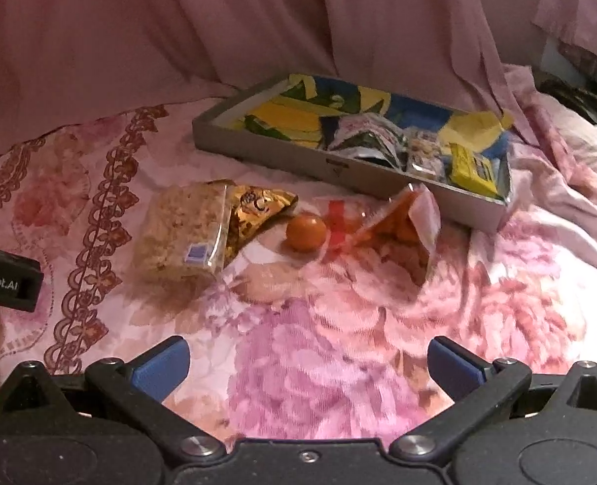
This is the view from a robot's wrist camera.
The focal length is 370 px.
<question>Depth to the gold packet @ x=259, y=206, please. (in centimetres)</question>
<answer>about 33.1 centimetres</answer>
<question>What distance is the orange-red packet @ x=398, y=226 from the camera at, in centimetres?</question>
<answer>about 30.5 centimetres</answer>
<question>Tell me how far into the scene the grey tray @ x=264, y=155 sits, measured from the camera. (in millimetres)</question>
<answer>about 388 millimetres</answer>
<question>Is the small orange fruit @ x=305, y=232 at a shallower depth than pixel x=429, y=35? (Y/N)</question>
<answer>Y</answer>
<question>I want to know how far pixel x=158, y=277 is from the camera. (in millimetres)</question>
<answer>about 272 millimetres</answer>
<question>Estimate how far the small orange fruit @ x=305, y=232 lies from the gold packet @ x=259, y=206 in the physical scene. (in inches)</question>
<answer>about 2.1 inches</answer>
